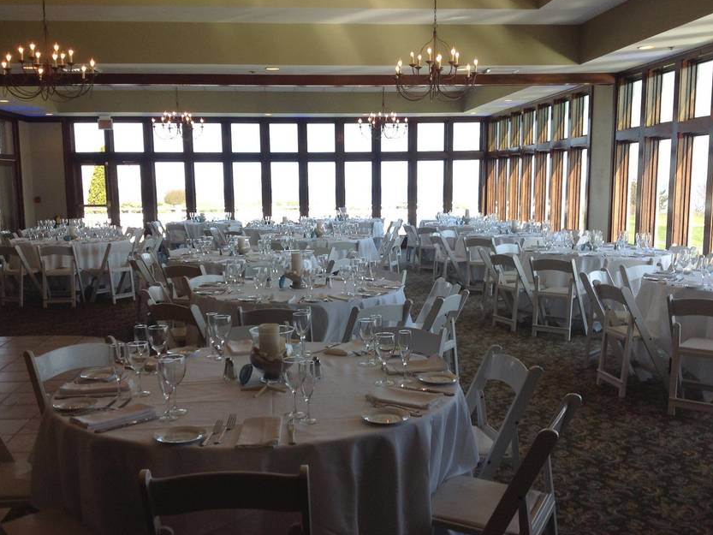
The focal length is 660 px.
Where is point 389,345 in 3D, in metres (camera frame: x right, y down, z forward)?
(0.16, 0.38, 3.22)

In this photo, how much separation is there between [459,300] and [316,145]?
45.9ft

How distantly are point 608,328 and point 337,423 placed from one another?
4.01m

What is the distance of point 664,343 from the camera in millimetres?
5719

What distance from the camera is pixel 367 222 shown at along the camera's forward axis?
48.9 ft

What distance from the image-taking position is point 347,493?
236 centimetres

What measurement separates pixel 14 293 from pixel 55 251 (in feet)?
6.01

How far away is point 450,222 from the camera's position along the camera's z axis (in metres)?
14.9

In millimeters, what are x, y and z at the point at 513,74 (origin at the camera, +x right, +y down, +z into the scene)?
(2511, -3088, 10557)

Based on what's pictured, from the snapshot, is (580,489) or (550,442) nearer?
(550,442)

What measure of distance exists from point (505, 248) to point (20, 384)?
613 cm

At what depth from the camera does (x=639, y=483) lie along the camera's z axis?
3.89 meters

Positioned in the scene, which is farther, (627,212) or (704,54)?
(627,212)

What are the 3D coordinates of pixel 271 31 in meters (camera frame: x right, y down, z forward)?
(-1.23, -3.43, 9.55)

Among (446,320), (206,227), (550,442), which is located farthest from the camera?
(206,227)

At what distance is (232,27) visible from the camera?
31.2 feet

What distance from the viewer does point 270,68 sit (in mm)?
9826

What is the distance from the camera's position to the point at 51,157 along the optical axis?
1751cm

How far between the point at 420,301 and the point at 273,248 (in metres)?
2.32

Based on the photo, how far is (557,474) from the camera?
3.97m

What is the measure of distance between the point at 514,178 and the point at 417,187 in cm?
303

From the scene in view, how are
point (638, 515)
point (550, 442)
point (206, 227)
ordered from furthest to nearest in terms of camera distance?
point (206, 227) → point (638, 515) → point (550, 442)

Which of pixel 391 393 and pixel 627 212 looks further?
pixel 627 212
